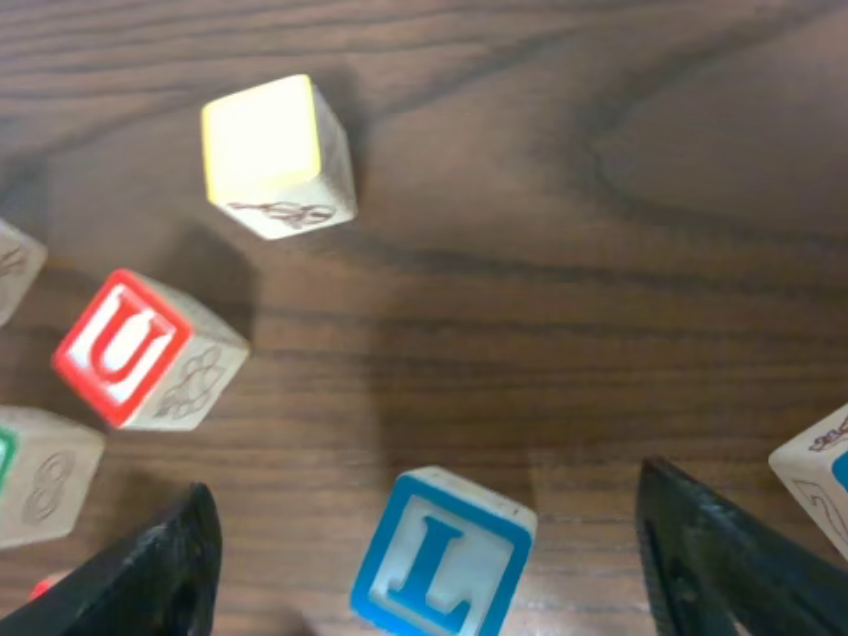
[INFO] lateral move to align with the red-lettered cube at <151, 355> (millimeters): left: 63
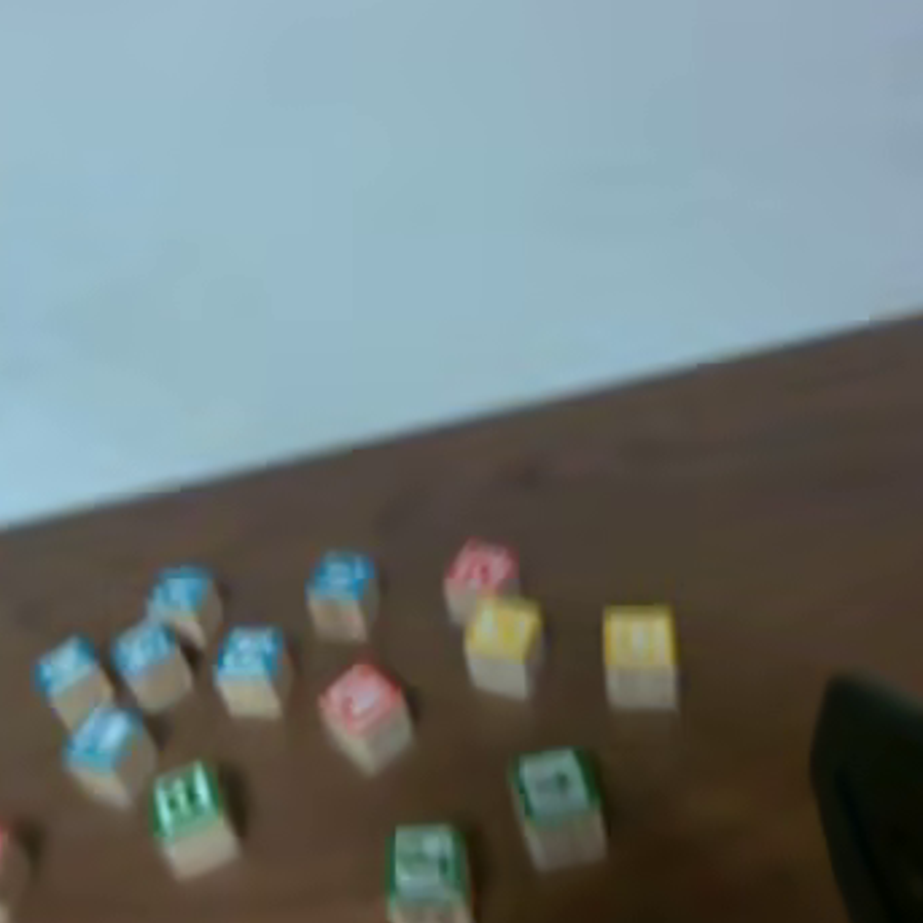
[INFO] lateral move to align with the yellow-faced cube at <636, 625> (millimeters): right: 135
